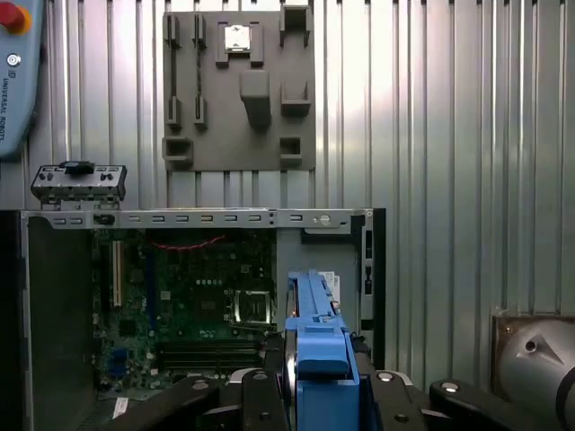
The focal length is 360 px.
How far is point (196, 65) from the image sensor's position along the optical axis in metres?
0.472

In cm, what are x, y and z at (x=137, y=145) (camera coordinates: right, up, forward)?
(-20.9, 10.4, 49.2)

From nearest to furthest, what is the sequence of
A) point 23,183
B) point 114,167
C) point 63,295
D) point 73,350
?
point 114,167 < point 63,295 < point 73,350 < point 23,183

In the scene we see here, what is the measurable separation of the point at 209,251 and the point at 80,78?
301 mm

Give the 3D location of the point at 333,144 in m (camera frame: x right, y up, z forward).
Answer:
(0.065, 0.106, 0.497)

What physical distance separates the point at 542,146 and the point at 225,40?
1.539ft

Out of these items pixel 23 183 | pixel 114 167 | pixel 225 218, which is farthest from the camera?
pixel 23 183

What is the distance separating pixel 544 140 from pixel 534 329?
10.53 inches

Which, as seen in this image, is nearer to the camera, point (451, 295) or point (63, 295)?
point (63, 295)

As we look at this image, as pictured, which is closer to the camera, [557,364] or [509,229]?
[557,364]

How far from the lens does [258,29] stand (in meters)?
0.474

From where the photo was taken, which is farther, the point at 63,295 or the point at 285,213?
the point at 63,295

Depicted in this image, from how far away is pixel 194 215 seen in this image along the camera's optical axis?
12.70 inches

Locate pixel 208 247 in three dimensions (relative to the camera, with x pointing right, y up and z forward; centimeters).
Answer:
(-10.5, -3.7, 47.5)

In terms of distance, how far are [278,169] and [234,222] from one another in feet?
0.608

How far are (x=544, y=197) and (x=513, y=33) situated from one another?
0.782ft

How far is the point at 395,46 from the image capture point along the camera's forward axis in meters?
0.498

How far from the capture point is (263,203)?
1.618 ft

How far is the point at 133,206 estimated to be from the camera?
49.2cm

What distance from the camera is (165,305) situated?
477mm

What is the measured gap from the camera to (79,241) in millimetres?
451

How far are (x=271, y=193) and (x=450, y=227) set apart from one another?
0.846ft

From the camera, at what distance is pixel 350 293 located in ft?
1.122
